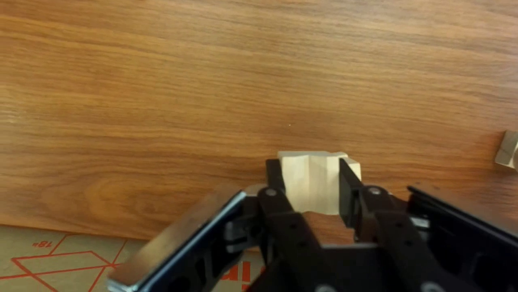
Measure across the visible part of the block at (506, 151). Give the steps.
Real span ≈ 2.9 cm
Opposite edges: (506, 132), (506, 166)
Span in the image = 166 − 132 = 34 px
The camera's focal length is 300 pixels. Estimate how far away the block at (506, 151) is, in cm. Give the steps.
Distance from the camera = focal length × real span / span in the image = 300 × 2.9 / 34 = 25.6 cm
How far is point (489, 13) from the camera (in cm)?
23.4
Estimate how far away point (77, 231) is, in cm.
24.9
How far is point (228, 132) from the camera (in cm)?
24.2
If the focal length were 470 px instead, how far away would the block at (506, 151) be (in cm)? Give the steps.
Distance from the camera = focal length × real span / span in the image = 470 × 2.9 / 34 = 40.1 cm
